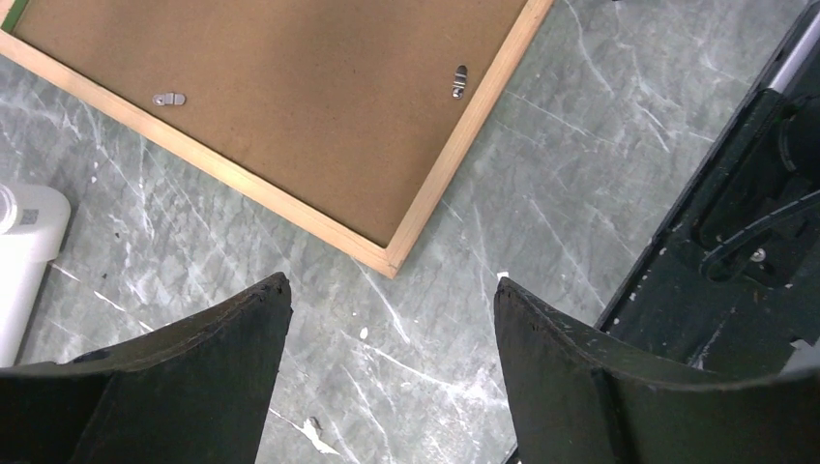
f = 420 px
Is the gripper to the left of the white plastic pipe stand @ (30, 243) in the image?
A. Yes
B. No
B
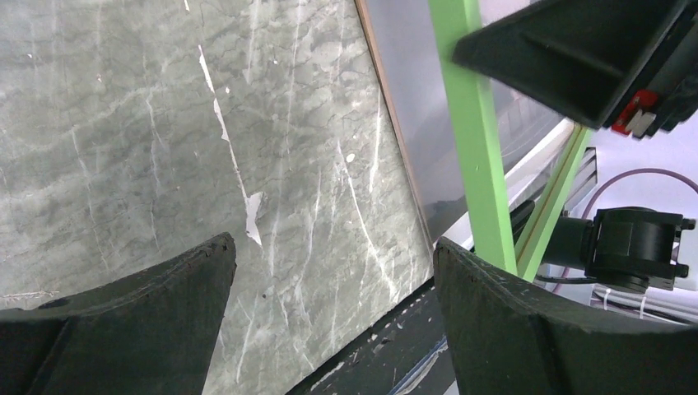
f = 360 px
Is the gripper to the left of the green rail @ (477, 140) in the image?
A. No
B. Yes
B
